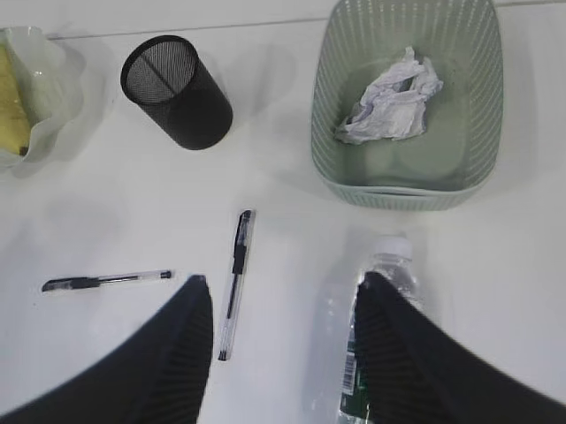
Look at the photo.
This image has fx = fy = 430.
Suppose a robot drags the bottle cap at <393, 245> a little to the right. Relative to the image, is that away from the centre or toward the centre?
away from the centre
Which side should I shove the bottle cap at <393, 245> from, right or left, so it slides out of the frame across the closer side edge?
left
